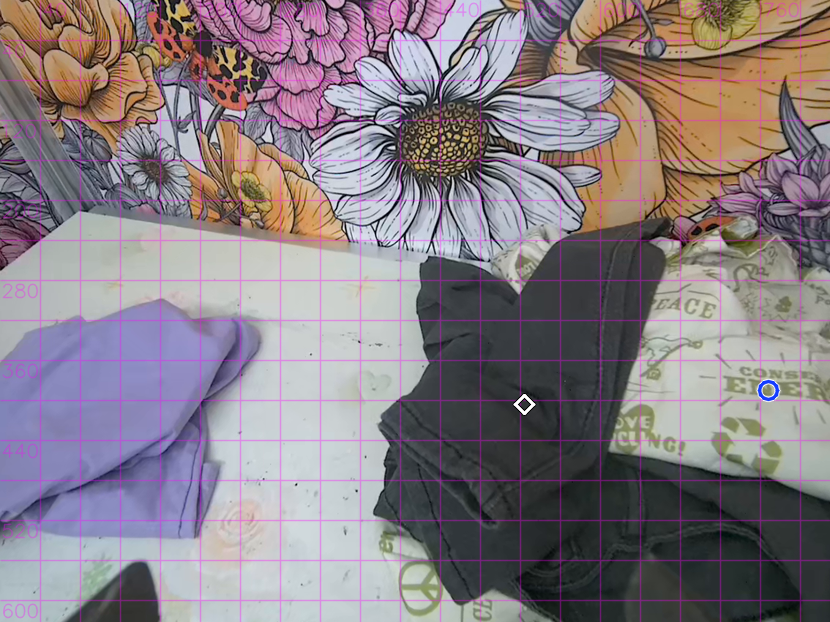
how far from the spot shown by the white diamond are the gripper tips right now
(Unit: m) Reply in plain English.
0.226 metres.
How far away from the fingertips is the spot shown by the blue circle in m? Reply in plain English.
Looks like 0.282 metres.
